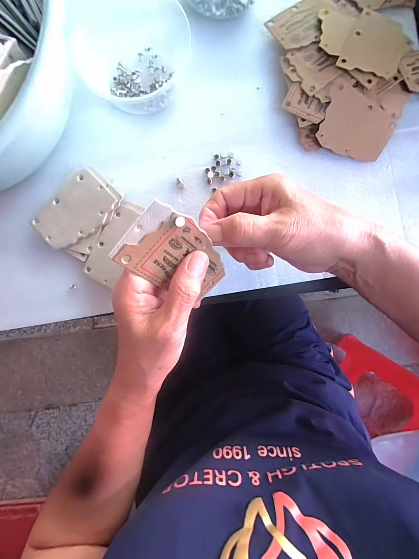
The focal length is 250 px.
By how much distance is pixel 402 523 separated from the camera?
0.519 feet

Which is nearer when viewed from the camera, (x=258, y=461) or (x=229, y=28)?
(x=258, y=461)

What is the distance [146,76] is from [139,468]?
42.4 cm

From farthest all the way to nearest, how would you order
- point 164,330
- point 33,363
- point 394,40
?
point 33,363
point 394,40
point 164,330

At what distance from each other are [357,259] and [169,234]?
14.3 centimetres

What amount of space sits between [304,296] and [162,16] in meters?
0.972

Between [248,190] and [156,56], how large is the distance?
21.4 centimetres

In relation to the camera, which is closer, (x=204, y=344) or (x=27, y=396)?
(x=204, y=344)

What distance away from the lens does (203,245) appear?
0.191 m

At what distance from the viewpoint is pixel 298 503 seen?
0.188m

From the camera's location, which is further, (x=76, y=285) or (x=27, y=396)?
(x=27, y=396)

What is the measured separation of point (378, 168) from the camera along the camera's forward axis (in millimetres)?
268

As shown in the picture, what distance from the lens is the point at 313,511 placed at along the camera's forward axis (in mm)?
181

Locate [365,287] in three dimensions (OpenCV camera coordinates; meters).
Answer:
(0.135, 0.007, 0.220)

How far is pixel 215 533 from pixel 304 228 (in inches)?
8.60

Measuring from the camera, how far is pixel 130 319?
0.185 m

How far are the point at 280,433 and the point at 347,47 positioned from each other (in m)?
0.405

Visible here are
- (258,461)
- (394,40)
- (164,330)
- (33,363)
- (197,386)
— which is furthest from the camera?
(33,363)

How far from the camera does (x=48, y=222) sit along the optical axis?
0.888 feet

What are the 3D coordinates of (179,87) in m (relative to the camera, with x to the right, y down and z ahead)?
(-0.032, -0.207, 0.274)

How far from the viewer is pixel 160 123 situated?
0.914ft

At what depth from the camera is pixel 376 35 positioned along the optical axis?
257mm

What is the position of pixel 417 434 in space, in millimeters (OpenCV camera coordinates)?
(435, 323, 530)
